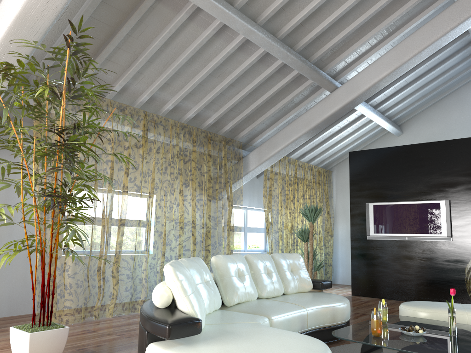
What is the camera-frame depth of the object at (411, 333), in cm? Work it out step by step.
Edge pixels: (399, 329), (426, 332)
True size parallel to the image plane: about 18.6 cm
Apparent size = sqrt((426 - 399)^2 + (332 - 329)^2) = 27 px
Focal length: about 410 px
Depth = focal length * true size / apparent size = 410 * 18.6 / 27 = 282.4 cm
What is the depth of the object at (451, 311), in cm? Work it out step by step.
Edge pixels: (451, 288), (451, 335)
True size parallel to the image plane: about 33.3 cm
Apparent size = 335 - 288 = 47 px
Depth = focal length * true size / apparent size = 410 * 33.3 / 47 = 290.5 cm
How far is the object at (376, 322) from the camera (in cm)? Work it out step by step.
Edge pixels: (376, 308), (376, 337)
True size parallel to the image plane: about 19.5 cm
Apparent size = 337 - 308 = 29 px
Depth = focal length * true size / apparent size = 410 * 19.5 / 29 = 275.7 cm
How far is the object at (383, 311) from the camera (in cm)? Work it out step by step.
Edge pixels: (382, 299), (385, 323)
True size parallel to the image plane: about 19.5 cm
Apparent size = sqrt((385 - 382)^2 + (323 - 299)^2) = 24 px
Depth = focal length * true size / apparent size = 410 * 19.5 / 24 = 333.1 cm
